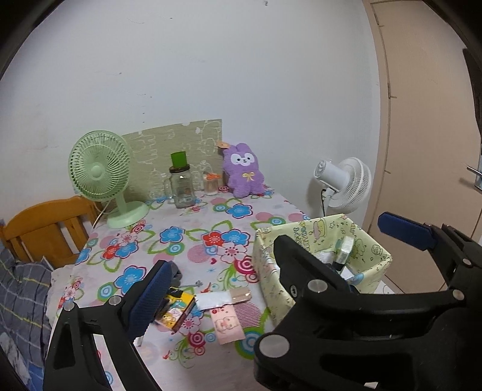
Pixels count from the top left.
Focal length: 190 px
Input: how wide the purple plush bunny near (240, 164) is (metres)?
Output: Roughly 0.119 metres.
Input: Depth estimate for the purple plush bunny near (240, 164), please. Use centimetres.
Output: 66.8 centimetres, roughly.
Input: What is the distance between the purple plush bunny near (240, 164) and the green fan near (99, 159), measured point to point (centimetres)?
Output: ~47.8 centimetres
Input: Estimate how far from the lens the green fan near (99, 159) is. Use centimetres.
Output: Around 38.0 centimetres.
